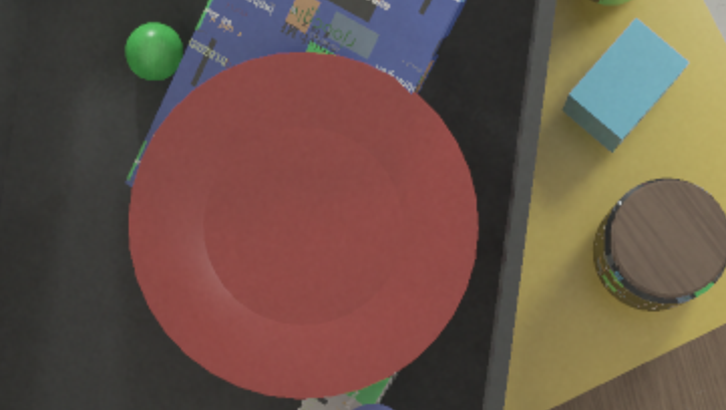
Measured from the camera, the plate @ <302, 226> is 1.37 m away.
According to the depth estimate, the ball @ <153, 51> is 1.43 m from the camera.
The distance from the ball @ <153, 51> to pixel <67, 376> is 0.25 m.
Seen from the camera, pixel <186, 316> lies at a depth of 1.35 m.
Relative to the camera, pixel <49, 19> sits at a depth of 1.48 m.
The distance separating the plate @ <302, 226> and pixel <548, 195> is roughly 0.20 m.
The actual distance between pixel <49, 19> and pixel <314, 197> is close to 0.27 m.
